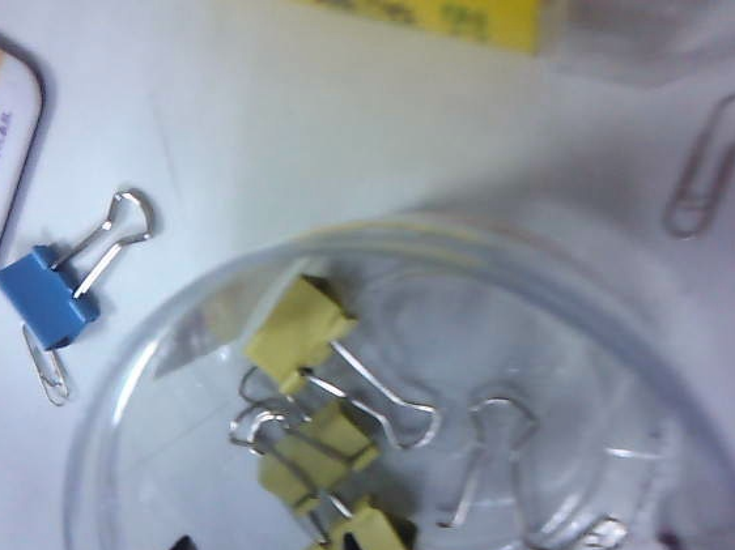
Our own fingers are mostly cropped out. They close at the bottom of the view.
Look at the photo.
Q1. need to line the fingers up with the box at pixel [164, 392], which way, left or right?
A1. Left, I think.

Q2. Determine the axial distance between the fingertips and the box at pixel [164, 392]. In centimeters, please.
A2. Roughly 6.8 cm ahead of the tips.

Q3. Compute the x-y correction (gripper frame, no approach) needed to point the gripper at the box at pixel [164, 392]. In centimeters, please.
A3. Move the gripper 3.9 cm left and 2.5 cm down.

